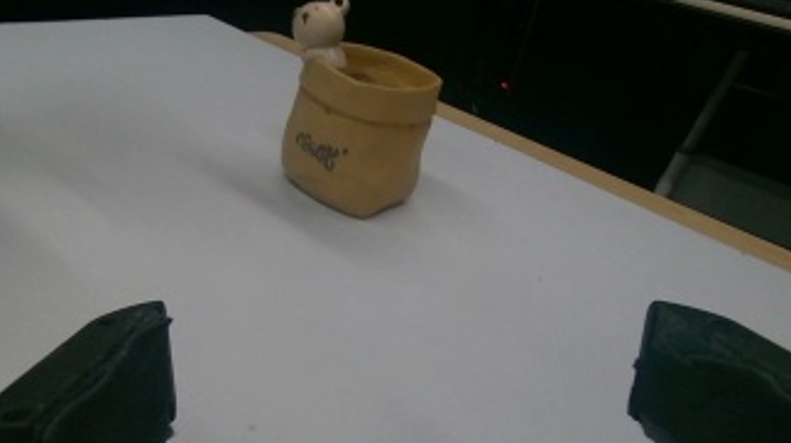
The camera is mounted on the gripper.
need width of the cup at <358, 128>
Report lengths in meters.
0.079 m
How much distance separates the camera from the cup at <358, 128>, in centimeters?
28.0 cm
